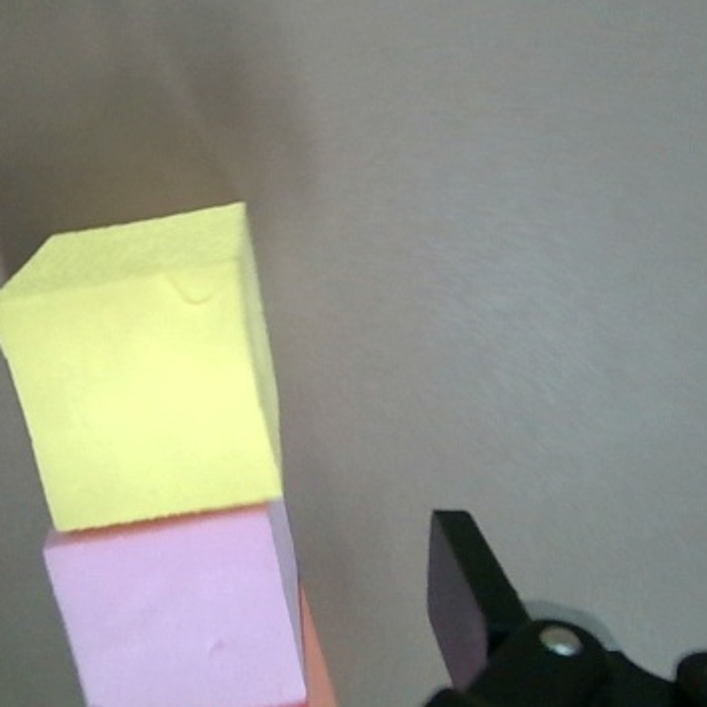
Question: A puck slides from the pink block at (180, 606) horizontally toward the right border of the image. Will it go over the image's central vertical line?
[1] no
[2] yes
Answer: 2

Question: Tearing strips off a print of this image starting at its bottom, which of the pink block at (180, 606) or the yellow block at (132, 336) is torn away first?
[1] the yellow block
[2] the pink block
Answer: 2

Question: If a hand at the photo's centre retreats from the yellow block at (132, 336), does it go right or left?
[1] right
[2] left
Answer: 1

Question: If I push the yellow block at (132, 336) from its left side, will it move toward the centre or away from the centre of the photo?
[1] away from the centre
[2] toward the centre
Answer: 2

